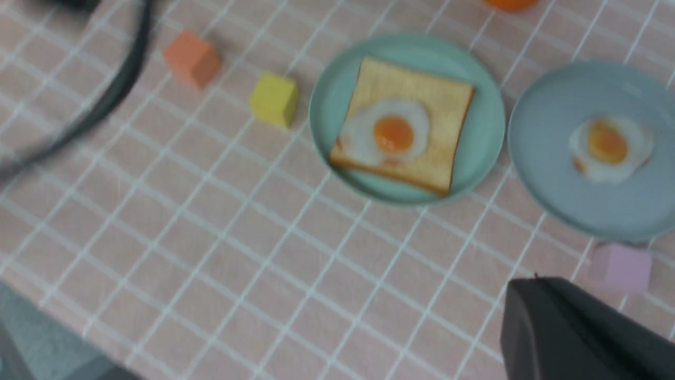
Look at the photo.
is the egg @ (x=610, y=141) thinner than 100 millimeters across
yes
